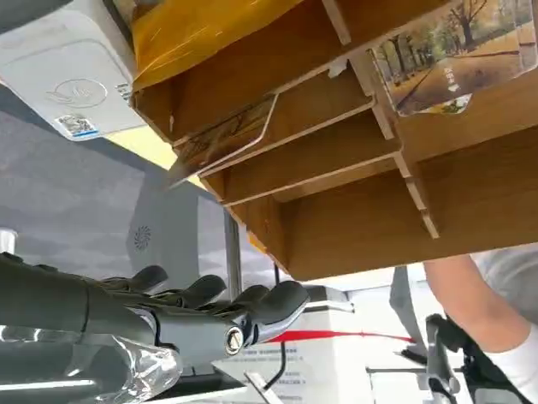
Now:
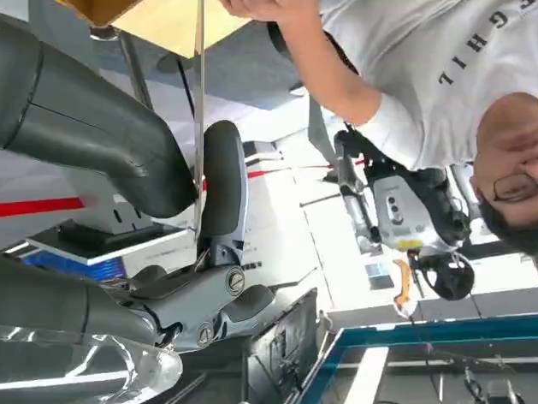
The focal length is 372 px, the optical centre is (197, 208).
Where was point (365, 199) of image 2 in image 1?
[459, 403]
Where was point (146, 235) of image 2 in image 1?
[205, 384]
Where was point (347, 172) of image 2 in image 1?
[440, 365]
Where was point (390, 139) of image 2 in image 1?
[535, 380]
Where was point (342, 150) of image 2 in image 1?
[435, 336]
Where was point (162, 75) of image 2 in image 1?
hidden
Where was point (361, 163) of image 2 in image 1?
[460, 360]
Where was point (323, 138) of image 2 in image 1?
[406, 306]
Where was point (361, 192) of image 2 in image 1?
[456, 393]
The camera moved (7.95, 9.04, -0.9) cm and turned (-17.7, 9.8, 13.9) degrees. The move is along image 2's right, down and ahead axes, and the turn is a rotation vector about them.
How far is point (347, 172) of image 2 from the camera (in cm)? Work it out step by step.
In image 1: (440, 365)
Lens distortion: small
Without the rotation = (440, 365) rotated by (17.7, -9.8, -13.9) degrees = (361, 189)
Disparity in y = 189 - 172 = 17 px
Pixels from centre = 189 - 208 = -19 px
Depth = (focal length * move down - pixels from centre * move ahead) / disparity = (372 * 9.04 - (-19) * (-0.9)) / 17 = (3362.88 - 17.1) / 17 = 3345.78 / 17 = 196.8 cm
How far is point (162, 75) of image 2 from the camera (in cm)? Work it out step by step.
In image 1: hidden, so can't triangulate
Estimated depth ~ 260.2 cm
